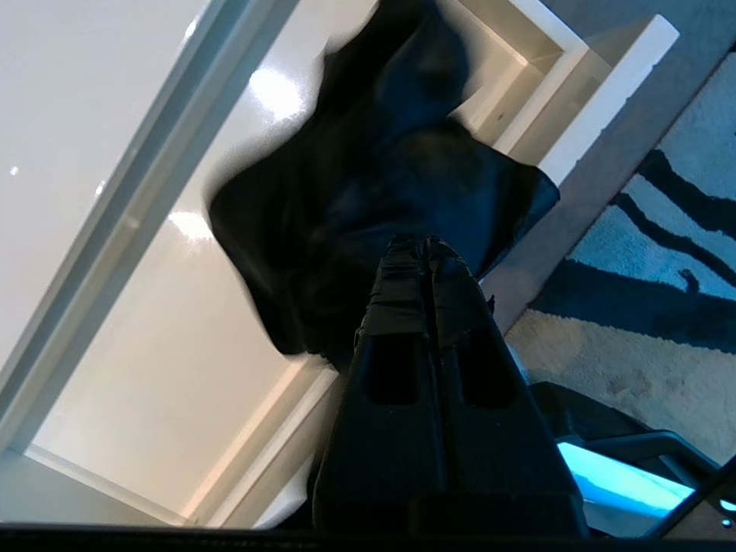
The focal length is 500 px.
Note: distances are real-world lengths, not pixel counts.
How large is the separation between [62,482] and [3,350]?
228mm

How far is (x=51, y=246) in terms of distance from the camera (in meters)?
0.28

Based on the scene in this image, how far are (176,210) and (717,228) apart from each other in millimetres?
741

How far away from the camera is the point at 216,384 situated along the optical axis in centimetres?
44.6

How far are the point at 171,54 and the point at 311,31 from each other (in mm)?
137

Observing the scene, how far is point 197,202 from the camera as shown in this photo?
394mm

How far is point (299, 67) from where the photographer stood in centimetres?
36.6

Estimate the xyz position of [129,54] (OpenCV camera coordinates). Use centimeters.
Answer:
(-12.2, -11.4, 25.2)

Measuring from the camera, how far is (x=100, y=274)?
40.2 centimetres

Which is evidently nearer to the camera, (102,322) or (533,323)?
(102,322)

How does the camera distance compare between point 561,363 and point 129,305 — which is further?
point 561,363

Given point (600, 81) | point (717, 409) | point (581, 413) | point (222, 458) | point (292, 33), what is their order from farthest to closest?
point (717, 409), point (581, 413), point (222, 458), point (292, 33), point (600, 81)

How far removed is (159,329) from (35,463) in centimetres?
18.4

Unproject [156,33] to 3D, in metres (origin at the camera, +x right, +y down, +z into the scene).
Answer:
(-0.108, -0.123, 0.250)

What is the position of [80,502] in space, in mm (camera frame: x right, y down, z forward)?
(-265, 209, 452)

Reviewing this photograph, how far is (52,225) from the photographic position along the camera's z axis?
0.28 m

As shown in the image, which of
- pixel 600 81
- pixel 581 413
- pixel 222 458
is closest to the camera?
pixel 600 81

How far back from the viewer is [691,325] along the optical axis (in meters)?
0.76

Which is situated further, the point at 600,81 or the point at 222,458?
the point at 222,458

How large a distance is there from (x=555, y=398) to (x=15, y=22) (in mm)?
676

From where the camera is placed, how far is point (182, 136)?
1.228ft

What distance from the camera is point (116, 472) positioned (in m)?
0.47

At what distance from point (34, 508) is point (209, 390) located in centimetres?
17.6
